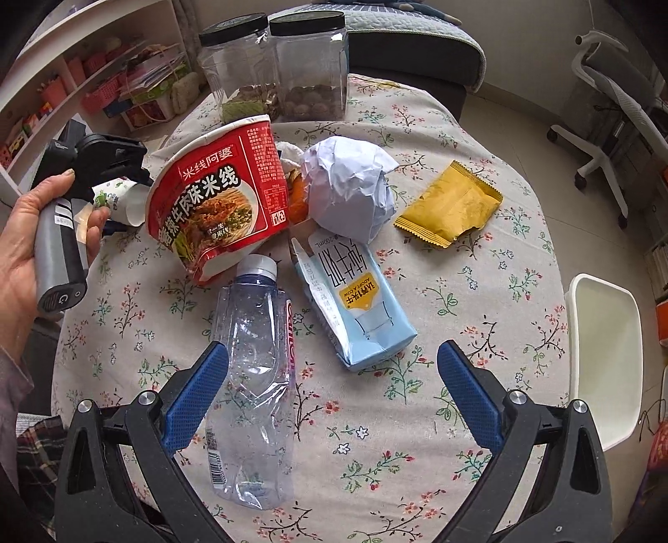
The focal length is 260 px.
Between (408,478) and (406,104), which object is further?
(406,104)

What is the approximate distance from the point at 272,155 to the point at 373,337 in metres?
0.142

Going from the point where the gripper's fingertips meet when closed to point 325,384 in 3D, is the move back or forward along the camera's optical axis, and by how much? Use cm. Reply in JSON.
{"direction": "forward", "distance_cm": 4.8}

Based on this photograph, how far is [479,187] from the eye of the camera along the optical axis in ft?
0.822

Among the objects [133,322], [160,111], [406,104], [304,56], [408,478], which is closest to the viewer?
[408,478]

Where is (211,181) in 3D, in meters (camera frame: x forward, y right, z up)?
(0.148, -0.080, 0.060)

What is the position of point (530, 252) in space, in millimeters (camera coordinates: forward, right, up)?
(219, 212, 22)

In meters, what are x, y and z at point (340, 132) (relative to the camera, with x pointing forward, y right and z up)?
(0.287, 0.008, 0.174)

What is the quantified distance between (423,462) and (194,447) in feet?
0.596

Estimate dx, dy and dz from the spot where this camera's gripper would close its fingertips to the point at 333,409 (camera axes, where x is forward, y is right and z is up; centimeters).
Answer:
(4.0, -0.2, -6.2)

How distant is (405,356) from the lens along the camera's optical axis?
0.186 m

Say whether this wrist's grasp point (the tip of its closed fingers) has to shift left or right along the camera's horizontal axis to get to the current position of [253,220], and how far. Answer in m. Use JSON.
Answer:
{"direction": "left", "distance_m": 0.053}

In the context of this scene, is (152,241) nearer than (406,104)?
Yes

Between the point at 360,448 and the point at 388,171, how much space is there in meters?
0.198

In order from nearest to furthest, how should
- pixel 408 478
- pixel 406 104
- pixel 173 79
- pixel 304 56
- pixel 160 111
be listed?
pixel 408 478
pixel 304 56
pixel 406 104
pixel 173 79
pixel 160 111

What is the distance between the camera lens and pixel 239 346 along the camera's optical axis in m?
0.163

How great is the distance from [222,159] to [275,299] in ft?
0.332

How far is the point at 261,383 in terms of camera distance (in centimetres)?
17.3

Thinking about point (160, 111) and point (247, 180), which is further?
point (160, 111)

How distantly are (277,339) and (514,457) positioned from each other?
0.149 meters

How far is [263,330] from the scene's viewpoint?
0.162 m

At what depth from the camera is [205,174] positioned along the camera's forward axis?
0.482 ft

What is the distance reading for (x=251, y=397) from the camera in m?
0.173

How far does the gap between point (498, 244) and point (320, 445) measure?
245 millimetres

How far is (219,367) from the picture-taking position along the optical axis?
100mm

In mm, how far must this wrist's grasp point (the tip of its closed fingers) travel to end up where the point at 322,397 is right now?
70

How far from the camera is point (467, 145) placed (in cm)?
28.6
